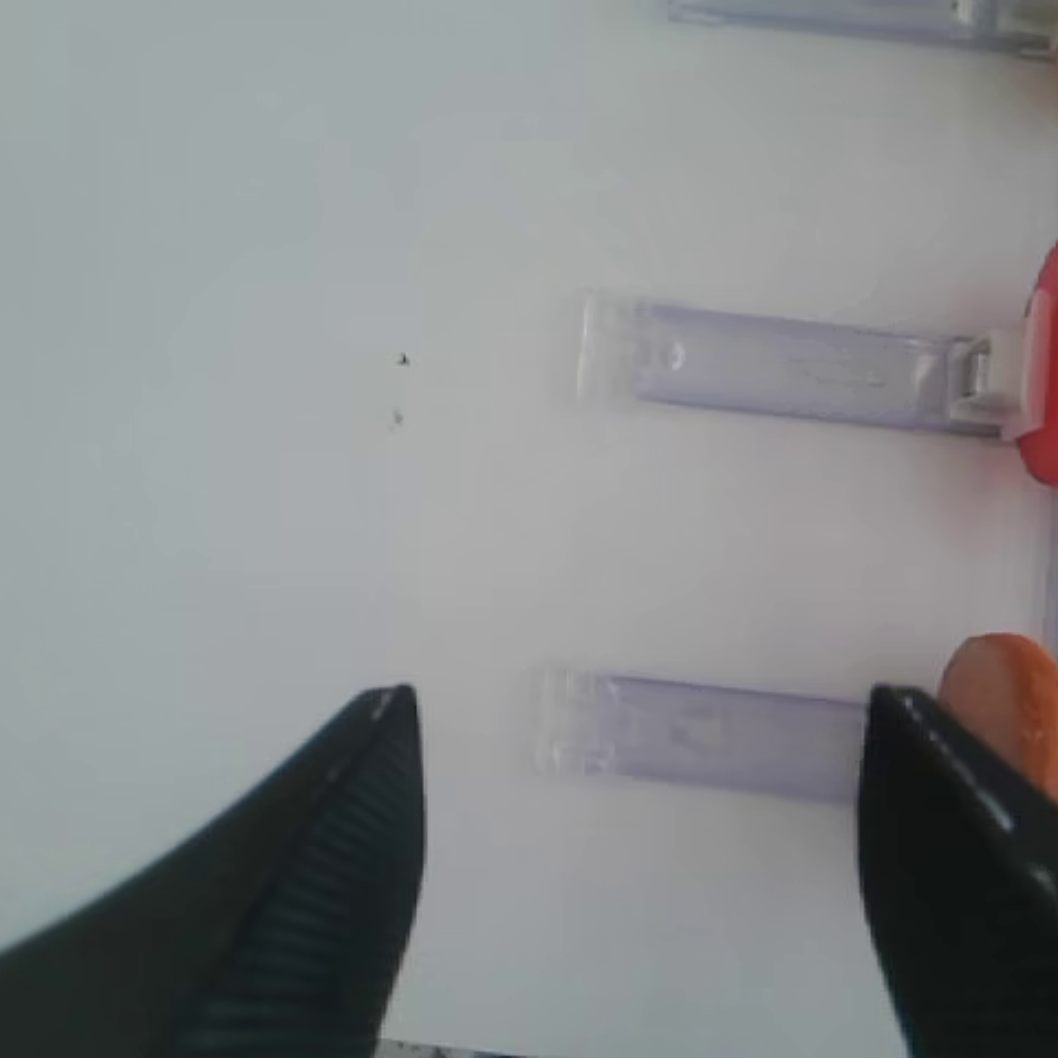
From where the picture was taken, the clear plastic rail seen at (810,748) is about 36.1 cm away.
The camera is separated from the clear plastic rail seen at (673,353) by 37.4 cm.
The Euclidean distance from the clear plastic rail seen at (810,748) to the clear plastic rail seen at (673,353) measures 14.2 cm.
